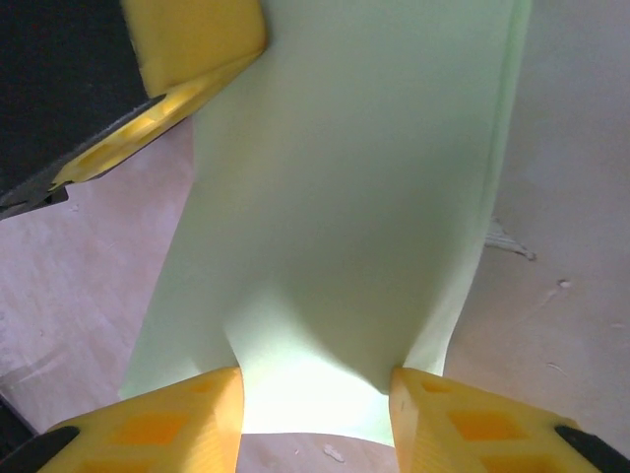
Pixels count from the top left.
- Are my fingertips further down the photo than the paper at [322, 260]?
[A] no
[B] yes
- B
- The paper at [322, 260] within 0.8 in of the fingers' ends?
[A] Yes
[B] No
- B
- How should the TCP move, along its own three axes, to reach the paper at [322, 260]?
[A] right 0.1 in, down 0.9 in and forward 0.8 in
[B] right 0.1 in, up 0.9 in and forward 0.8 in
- B
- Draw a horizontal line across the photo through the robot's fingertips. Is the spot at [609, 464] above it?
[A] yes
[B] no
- B
